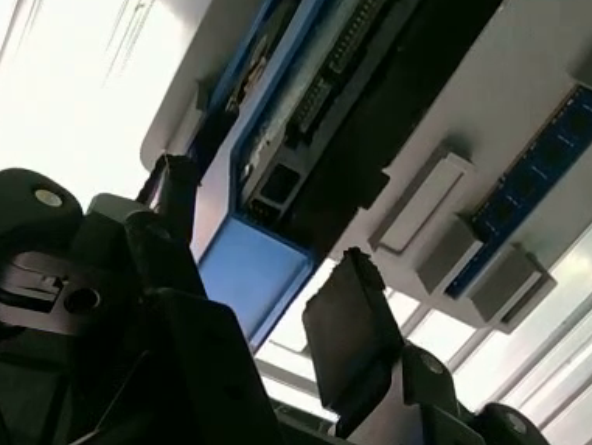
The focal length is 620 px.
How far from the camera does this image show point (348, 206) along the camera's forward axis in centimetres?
13.2

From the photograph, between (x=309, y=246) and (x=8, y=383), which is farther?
(x=8, y=383)

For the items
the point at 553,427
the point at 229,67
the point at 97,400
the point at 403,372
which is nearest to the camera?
the point at 97,400

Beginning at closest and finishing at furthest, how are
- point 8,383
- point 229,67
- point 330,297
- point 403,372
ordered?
point 403,372 → point 330,297 → point 229,67 → point 8,383

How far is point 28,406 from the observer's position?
4.178 feet

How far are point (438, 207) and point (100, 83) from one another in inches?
6.40

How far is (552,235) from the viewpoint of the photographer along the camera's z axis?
32.2cm

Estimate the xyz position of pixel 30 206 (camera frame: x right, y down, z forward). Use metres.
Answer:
(-0.042, -0.003, 0.094)

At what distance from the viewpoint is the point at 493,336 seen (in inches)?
13.97

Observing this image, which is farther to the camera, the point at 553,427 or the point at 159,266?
the point at 553,427

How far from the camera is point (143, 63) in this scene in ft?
0.868

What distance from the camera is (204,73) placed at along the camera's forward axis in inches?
10.51

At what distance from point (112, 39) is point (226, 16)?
1.92 inches

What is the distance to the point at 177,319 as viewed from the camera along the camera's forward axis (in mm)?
86

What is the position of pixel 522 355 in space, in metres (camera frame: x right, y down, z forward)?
(0.129, 0.076, 0.364)

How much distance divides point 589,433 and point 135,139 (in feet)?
1.080

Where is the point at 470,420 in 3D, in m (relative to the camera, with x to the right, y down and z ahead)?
(0.032, 0.037, 0.117)

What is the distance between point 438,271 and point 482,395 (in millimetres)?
116

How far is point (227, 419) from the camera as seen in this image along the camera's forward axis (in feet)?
0.237

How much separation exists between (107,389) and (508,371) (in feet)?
1.047

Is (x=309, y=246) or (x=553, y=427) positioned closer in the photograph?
(x=309, y=246)

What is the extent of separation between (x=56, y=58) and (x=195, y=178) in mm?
153

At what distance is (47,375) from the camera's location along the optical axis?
1259 mm
